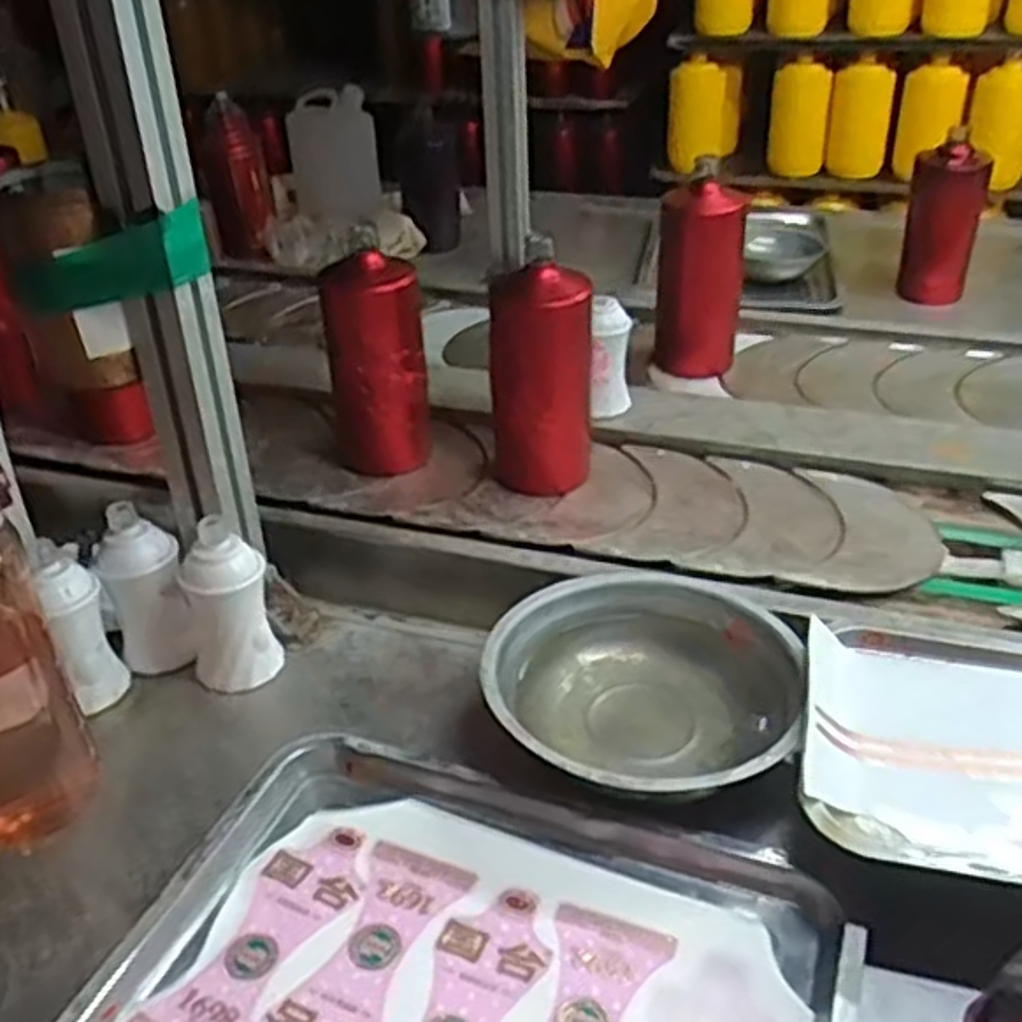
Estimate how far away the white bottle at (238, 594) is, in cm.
68.6
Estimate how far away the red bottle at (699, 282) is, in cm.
102.9
